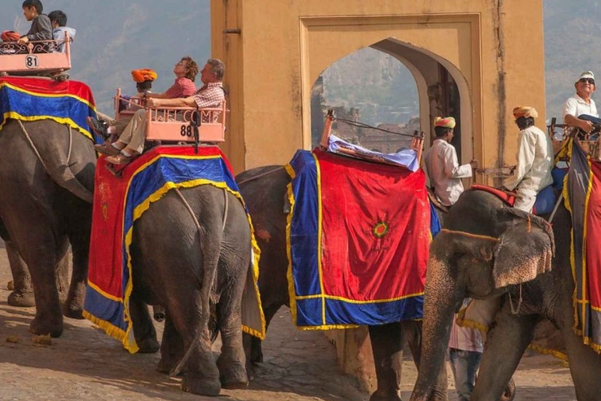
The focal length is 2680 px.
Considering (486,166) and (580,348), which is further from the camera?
(486,166)

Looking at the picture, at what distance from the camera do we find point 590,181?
15.8m

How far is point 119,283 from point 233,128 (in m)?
13.5

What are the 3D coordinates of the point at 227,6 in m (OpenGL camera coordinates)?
(-0.84, 2.24, -30.89)

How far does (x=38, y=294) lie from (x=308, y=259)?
2.03 metres

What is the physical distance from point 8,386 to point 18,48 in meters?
4.95

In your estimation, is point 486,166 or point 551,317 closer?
point 551,317

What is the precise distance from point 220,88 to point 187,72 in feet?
2.39

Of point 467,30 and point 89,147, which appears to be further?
point 467,30

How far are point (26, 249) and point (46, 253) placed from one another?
0.16 m

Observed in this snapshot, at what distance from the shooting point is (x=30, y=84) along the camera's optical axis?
19096mm

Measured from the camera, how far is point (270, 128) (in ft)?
97.4

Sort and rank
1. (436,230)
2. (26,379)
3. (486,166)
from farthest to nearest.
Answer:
(486,166) → (436,230) → (26,379)

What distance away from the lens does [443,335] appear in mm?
15615

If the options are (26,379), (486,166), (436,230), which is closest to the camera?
(26,379)

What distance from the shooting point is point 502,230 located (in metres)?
15.6

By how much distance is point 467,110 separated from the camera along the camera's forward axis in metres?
30.8

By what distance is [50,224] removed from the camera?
745 inches

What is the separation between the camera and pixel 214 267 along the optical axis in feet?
53.3

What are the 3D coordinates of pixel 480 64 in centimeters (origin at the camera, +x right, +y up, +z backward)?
(204, 154, -3046)

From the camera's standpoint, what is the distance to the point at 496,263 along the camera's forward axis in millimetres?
15443

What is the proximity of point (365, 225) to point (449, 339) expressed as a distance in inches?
69.2

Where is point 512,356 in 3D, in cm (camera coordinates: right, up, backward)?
(127, -94, -1610)
